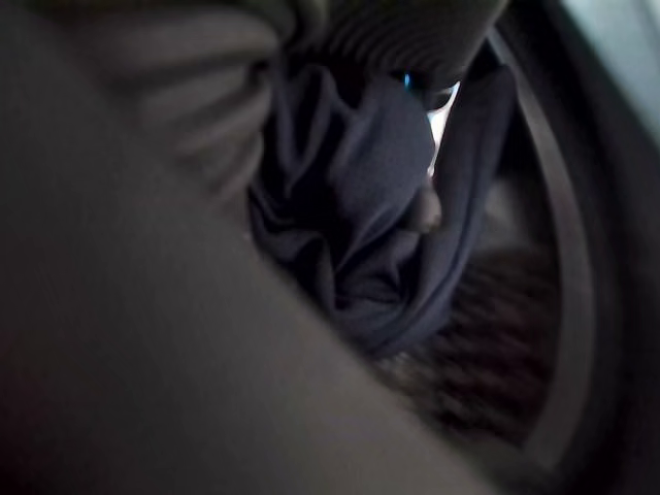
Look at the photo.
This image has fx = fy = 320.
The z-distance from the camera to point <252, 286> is 2 inches.
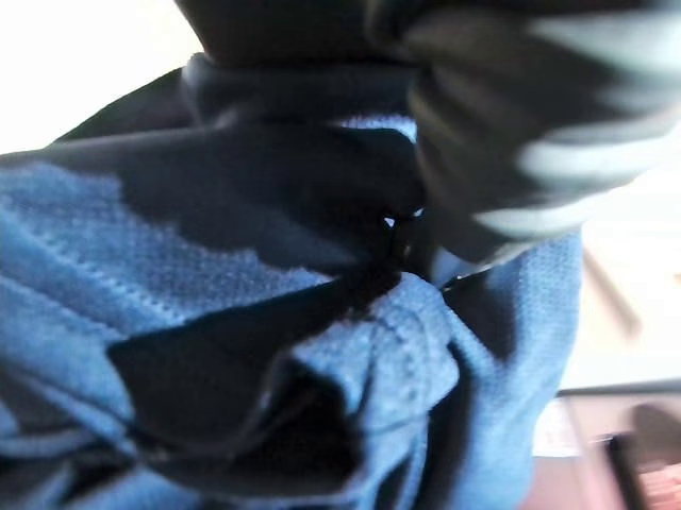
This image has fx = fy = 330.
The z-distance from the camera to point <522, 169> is 3 inches.
